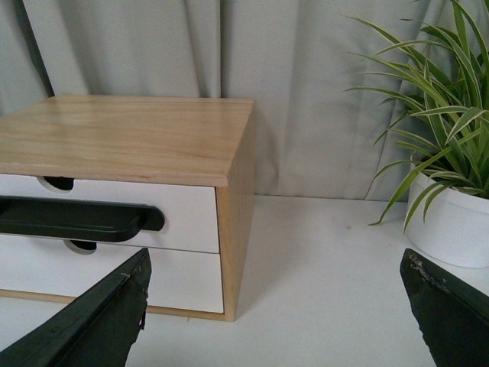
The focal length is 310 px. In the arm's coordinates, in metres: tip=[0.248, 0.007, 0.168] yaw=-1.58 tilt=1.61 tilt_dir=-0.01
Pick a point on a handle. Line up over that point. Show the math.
Handle: pixel (77, 218)
Going straight down, the gripper lands: below the picture
Error right in the picture ≈ -0.168 m
Error up in the picture ≈ 0.159 m
Picture right, in the arm's axes = (cos(yaw), sin(yaw)) = (cos(-1.58), sin(-1.58)) = (-0.009, -1.000)
Picture up, in the arm's axes = (-sin(yaw), cos(yaw)) = (1.000, -0.009)
Move = error right × picture right + error up × picture up = -0.168 × (-0.009, -1.000) + 0.159 × (1.000, -0.009) = (0.161, 0.167) m
Target = tip + move = (0.248, 0.007) + (0.161, 0.167) = (0.409, 0.174) m
Distance to move = √(0.161² + 0.167²) = 0.232 m
Already lined up (within 0.02 m)? 0.232 ≥ 0.02, so no
